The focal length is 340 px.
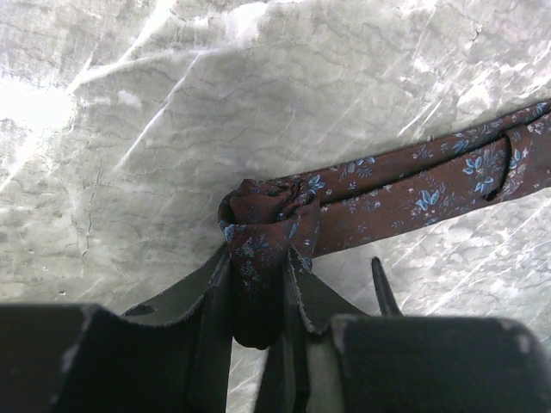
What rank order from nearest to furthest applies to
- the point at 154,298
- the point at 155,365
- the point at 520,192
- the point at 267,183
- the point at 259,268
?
the point at 155,365 → the point at 154,298 → the point at 259,268 → the point at 267,183 → the point at 520,192

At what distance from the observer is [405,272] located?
242 mm

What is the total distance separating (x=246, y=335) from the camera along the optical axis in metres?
0.131

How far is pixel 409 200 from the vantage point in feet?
0.636

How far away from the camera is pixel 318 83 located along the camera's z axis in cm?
15.4

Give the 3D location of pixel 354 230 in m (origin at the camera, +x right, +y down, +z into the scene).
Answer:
(0.046, 0.012, 0.194)

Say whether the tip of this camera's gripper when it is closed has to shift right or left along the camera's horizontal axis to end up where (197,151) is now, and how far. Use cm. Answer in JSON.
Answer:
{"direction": "left", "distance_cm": 2.8}

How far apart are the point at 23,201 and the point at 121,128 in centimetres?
5.0

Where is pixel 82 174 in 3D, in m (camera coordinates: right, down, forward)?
(-0.079, -0.014, 0.138)

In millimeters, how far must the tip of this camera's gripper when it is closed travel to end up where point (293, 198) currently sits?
27

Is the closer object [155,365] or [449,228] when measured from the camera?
[155,365]

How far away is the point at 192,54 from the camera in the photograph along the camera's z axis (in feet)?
0.431

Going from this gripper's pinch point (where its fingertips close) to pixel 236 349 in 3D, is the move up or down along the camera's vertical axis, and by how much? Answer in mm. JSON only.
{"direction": "down", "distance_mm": 75}

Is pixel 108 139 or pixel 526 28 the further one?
pixel 526 28

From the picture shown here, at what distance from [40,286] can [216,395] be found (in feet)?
0.361

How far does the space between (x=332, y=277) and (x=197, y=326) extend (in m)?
0.157

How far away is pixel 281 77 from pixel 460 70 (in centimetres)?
10.2

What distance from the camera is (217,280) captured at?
0.099 m

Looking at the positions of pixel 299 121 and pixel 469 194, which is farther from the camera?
pixel 469 194

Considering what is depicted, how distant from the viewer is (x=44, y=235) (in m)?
0.144

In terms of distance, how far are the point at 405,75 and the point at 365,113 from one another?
27mm

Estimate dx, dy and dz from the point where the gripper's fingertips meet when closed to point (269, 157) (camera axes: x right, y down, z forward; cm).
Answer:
(0.4, -4.3, 1.4)

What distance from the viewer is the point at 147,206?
0.154 meters

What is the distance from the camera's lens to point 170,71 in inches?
5.19

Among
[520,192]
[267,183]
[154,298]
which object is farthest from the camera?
[520,192]

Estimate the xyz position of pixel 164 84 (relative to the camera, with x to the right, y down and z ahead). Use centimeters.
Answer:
(-4.3, -4.9, 13.3)

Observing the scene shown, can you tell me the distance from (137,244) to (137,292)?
0.097 ft
